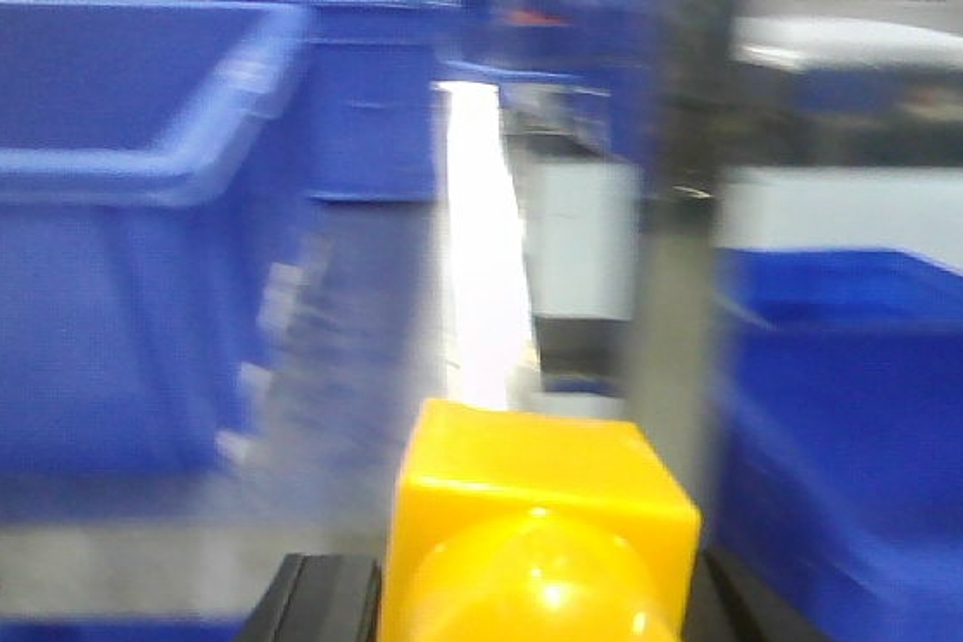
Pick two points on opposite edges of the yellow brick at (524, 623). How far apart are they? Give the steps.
True size ≈ 3.3 cm
Endpoints: (379, 612), (682, 635)
Size in pixels = √((682 - 379)² + (635 - 612)²) = 304 px
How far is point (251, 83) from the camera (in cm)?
46.6
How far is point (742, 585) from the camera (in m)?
0.103
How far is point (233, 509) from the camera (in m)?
0.404
